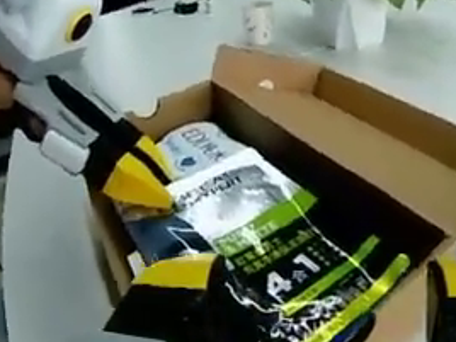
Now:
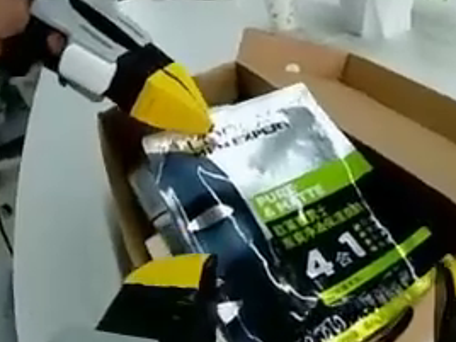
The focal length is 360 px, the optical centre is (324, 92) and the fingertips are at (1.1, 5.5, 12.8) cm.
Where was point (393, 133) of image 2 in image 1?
[360, 146]
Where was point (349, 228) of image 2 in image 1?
[303, 251]
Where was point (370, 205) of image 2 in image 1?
[320, 229]
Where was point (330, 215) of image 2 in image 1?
[285, 243]
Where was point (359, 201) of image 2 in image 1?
[310, 228]
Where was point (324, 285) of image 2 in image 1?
[284, 299]
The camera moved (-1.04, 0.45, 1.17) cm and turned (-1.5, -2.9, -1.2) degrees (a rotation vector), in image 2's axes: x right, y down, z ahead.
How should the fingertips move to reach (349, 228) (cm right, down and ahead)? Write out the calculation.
Match in image 1: (303, 251)
Lens distortion: too large to triangulate
Estimated depth ~ 17.4 cm
Right of the camera ~ 1.3 cm
Down from the camera ~ 6.9 cm
From the fingertips = (right, down, depth) - fingertips = (1.3, 6.9, 17.4) - (1.1, 5.5, 12.8) = (0.2, 1.4, 4.6) cm
Between the fingers? no
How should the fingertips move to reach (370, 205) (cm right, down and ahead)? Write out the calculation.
Match in image 1: (320, 229)
Lens distortion: too large to triangulate
Estimated depth ~ 18.6 cm
Right of the camera ~ 2.5 cm
Down from the camera ~ 6.1 cm
From the fingertips = (right, down, depth) - fingertips = (2.5, 6.1, 18.6) - (1.1, 5.5, 12.8) = (1.4, 0.6, 5.8) cm
Between the fingers? no
